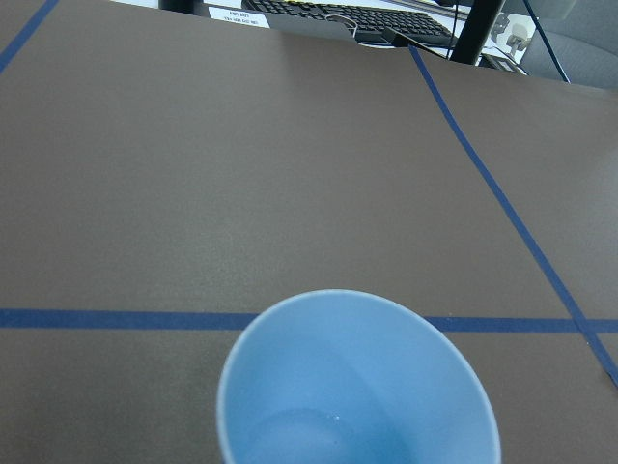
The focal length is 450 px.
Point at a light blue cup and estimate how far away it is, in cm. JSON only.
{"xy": [340, 376], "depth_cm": 17.0}
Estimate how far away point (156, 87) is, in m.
0.37
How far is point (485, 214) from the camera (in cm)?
34.4
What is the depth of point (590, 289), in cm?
30.8
